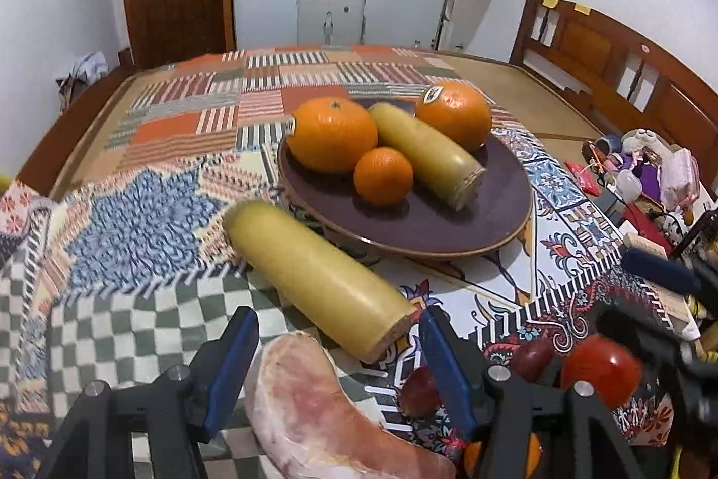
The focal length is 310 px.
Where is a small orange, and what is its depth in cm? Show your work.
Location: (382, 176)
Endpoints: (353, 176), (413, 176)
Apparent span = 413 - 353 = 60 px
Real span: about 3.6 cm
Depth = focal length * real span / apparent span = 310 * 3.6 / 60 = 18.6 cm
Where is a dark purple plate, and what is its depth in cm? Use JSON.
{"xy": [421, 227], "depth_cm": 19.1}
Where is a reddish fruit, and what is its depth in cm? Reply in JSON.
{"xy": [419, 400], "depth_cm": 11.7}
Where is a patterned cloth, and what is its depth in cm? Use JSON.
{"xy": [114, 284], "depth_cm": 15.7}
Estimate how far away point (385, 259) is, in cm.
18.6
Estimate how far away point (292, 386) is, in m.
0.114
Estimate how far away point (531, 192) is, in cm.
19.9
